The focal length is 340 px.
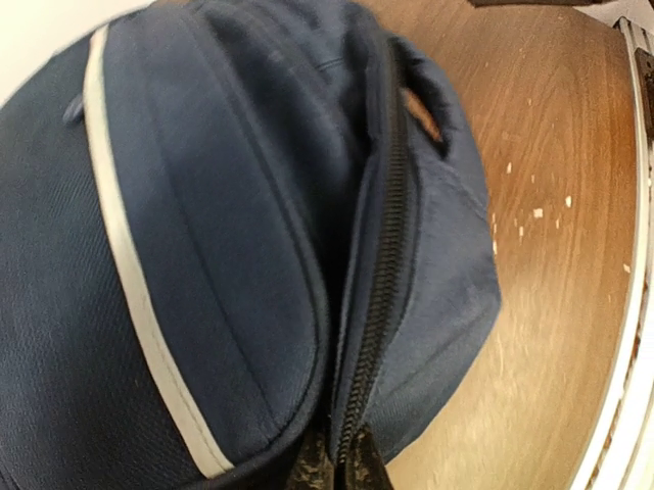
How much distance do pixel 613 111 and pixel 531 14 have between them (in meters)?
0.182

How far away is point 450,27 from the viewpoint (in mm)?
307

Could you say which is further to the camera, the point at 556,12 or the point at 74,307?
the point at 556,12

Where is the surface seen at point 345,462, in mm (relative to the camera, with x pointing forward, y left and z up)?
(71, -2, -49)

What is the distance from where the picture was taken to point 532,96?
0.853 ft

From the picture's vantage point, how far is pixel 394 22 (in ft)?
1.025

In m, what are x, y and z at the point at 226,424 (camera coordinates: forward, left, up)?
(0.084, 0.030, -0.047)

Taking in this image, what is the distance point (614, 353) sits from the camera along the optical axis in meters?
0.172

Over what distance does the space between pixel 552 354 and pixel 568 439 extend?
0.057m

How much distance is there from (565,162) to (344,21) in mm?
202

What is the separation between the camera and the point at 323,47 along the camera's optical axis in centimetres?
15.6

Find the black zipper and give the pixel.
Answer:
(388, 255)

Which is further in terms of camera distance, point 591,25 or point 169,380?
point 591,25

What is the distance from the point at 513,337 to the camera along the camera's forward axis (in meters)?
0.185

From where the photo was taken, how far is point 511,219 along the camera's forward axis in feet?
0.704

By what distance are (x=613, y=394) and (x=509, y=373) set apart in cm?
8.5

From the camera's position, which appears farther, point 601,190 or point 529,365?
point 601,190

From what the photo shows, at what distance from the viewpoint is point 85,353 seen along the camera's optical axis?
3.63 inches
